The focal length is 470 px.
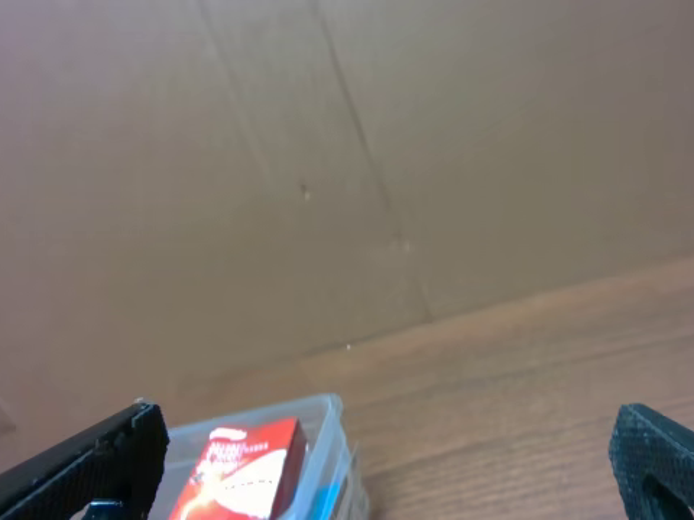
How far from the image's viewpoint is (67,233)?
0.746m

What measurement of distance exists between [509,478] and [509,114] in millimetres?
395

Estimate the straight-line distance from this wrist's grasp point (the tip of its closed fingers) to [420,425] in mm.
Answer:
394

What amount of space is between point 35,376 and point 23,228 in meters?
0.284

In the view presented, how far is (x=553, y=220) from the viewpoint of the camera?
56.8 centimetres

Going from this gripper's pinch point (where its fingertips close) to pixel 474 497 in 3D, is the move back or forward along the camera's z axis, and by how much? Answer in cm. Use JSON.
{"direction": "forward", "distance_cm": 25.9}

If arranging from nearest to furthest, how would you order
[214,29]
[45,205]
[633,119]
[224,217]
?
[633,119] → [214,29] → [224,217] → [45,205]

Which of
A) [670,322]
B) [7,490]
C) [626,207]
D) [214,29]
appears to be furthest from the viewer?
[214,29]

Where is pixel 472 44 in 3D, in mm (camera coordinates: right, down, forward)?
(144, -247, 524)

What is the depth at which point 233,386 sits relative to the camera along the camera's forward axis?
72.5 centimetres

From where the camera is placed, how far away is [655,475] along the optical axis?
76mm

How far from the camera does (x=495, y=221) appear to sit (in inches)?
23.11

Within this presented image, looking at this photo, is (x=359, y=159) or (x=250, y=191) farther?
(x=250, y=191)

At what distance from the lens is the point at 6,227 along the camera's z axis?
768 millimetres

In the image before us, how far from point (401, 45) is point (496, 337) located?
363 millimetres

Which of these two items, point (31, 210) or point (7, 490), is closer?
point (7, 490)

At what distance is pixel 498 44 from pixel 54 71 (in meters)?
0.581

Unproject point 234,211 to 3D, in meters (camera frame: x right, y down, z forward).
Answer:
(-0.154, -0.068, 0.668)

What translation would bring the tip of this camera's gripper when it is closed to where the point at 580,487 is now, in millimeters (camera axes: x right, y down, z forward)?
(160, 129, 228)

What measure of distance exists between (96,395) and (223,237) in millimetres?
413

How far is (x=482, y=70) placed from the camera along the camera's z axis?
53.1 centimetres

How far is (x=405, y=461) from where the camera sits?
1.382ft

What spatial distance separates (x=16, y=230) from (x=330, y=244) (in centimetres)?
50.5

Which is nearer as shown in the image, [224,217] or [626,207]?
[626,207]

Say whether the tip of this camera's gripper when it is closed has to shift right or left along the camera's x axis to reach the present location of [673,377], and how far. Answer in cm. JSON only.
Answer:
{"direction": "right", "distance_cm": 27.2}

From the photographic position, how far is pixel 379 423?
48.8cm

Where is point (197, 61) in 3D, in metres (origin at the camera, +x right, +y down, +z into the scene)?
(-0.188, -0.252, 0.605)
